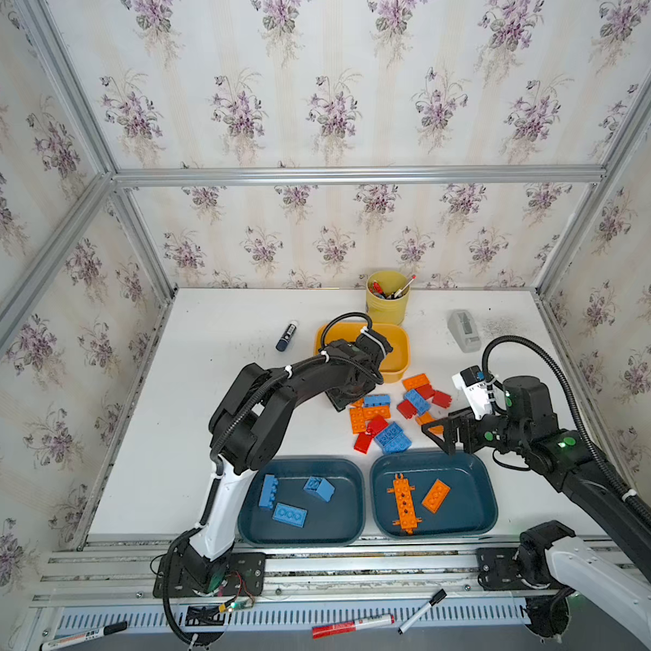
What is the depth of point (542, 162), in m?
0.996
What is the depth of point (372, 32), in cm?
79.0
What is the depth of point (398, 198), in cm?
106.7
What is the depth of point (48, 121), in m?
0.776
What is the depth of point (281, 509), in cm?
81.3
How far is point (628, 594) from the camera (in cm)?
51.4
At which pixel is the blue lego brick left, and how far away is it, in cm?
(292, 515), 80.4 cm
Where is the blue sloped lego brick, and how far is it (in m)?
(321, 487), 0.814 m
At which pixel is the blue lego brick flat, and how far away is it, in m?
(267, 501), 0.798 m
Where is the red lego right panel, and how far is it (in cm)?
(425, 390), 98.7 cm
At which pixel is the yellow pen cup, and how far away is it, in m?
(388, 291), 1.097 m
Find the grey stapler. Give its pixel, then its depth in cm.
(461, 323), 112.5 cm
